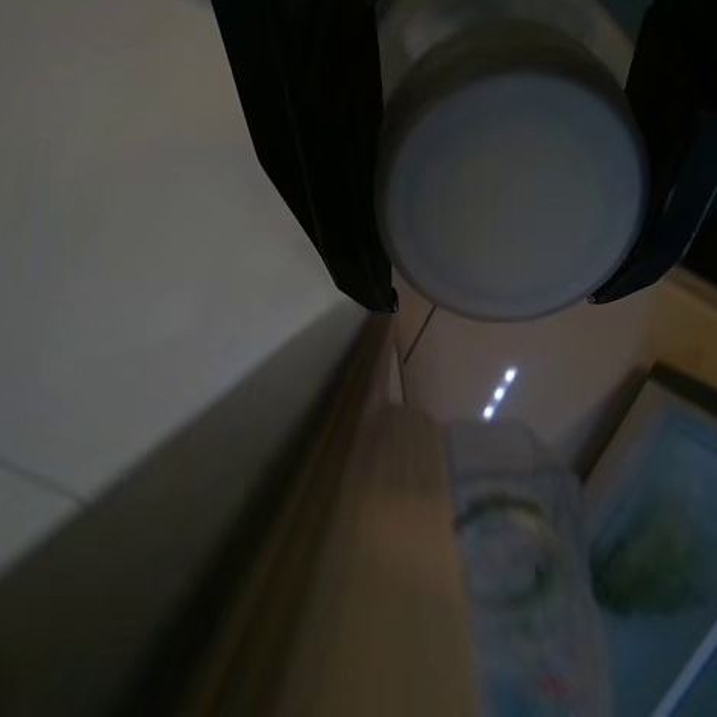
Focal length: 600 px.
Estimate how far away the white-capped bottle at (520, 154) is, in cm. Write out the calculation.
True span ≈ 3.2 cm
Endpoints: (379, 154), (643, 154)
Span in pixels = 643 - 379 = 264 px
Distance from the camera = focal length * true span / span in pixels = 600 * 3.2 / 264 = 7.3 cm
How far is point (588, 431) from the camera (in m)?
0.81
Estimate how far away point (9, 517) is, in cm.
76.2
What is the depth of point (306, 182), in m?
0.07
